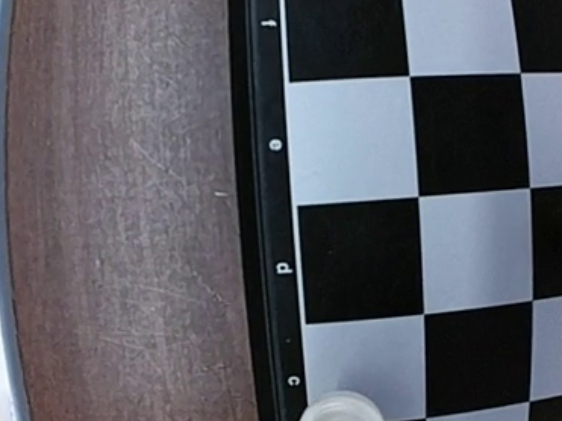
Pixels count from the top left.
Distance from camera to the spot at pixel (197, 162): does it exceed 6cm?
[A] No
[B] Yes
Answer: B
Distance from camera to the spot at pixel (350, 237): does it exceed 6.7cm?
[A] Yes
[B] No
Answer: A
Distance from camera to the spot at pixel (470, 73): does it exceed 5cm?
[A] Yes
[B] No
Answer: A
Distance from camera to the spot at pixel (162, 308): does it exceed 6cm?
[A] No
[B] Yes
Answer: B
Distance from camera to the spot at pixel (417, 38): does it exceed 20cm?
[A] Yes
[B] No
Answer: B
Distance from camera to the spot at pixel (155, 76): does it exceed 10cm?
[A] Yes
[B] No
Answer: A
